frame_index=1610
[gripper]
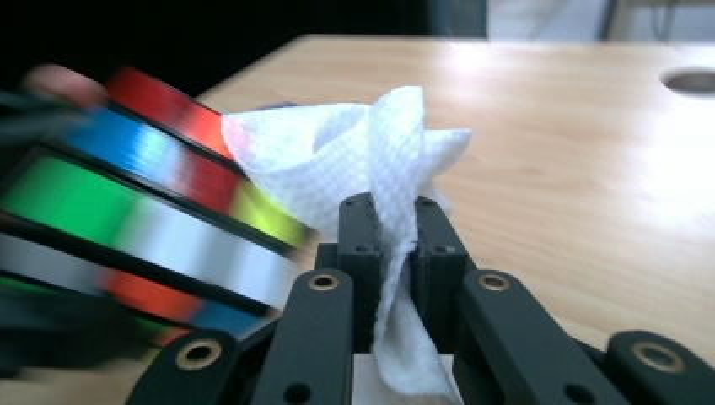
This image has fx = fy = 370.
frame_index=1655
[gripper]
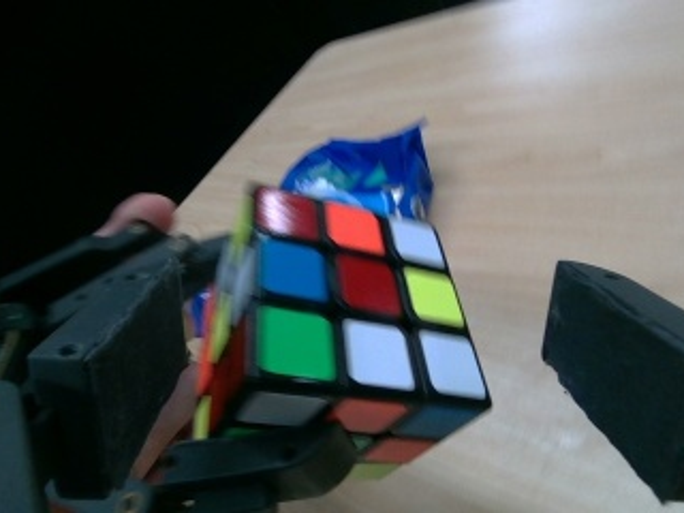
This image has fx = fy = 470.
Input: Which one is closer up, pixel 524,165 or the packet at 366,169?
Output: pixel 524,165
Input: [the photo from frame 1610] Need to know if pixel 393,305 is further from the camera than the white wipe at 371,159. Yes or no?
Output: no
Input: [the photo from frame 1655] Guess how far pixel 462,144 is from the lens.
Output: 0.352 m
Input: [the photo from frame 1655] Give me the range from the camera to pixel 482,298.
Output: 0.254 m
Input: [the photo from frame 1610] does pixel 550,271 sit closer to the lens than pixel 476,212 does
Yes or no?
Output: yes
